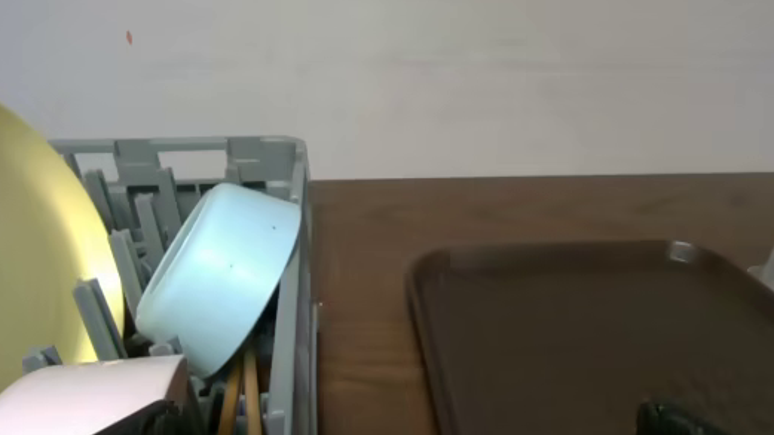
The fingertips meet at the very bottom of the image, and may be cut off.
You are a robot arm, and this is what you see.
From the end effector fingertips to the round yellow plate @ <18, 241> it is 29 centimeters.
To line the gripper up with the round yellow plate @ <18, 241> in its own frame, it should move 23 centimeters to the left and 4 centimeters down.
